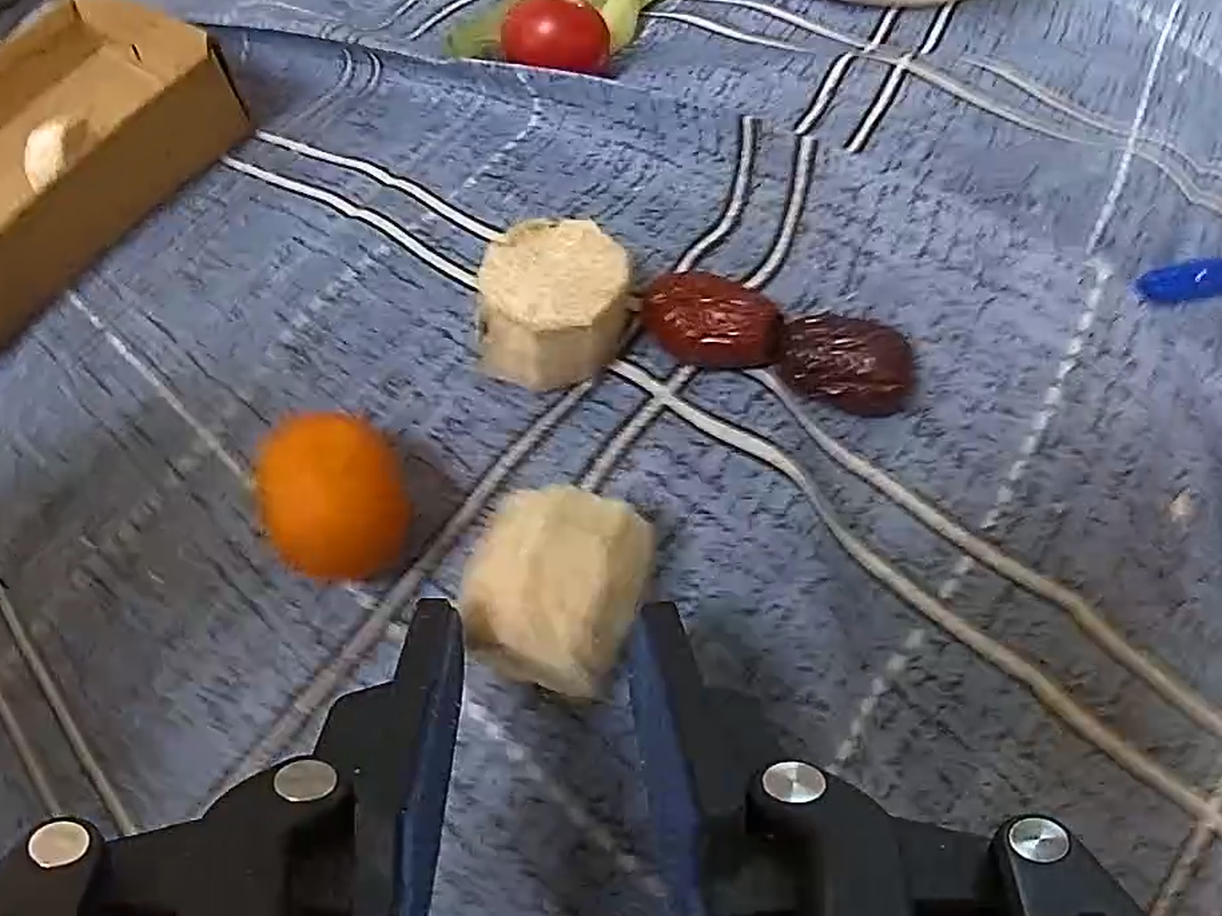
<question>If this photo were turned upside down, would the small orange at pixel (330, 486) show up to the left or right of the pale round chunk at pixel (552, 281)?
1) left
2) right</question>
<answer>2)</answer>
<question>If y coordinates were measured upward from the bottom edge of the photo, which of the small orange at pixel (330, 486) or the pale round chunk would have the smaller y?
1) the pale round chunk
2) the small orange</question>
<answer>2)</answer>
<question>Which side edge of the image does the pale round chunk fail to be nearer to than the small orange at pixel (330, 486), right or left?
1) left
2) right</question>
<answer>1)</answer>
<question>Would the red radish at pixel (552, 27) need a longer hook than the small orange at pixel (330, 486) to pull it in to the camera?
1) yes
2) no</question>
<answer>1)</answer>
